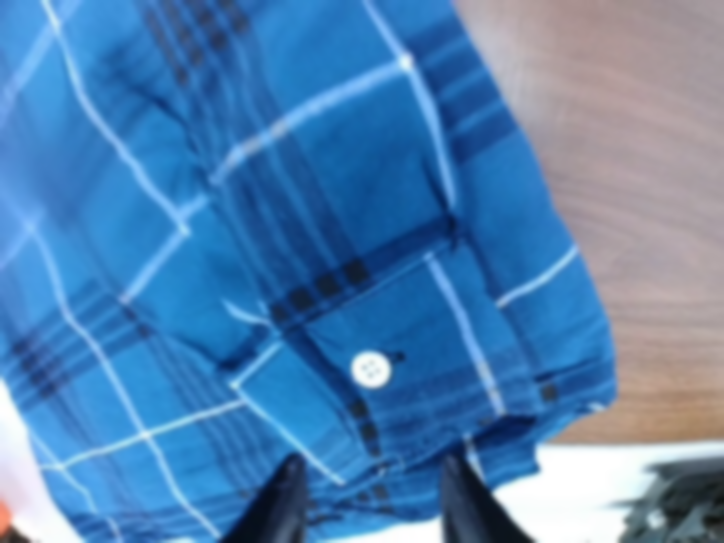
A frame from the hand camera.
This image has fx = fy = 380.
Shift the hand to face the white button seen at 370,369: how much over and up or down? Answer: 1 mm left, then 4 mm up
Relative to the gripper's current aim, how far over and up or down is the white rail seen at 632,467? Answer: 133 mm right, then 63 mm down
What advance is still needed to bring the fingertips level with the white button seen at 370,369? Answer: 42 mm
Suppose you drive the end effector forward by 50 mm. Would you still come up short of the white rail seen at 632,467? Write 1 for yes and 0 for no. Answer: 0
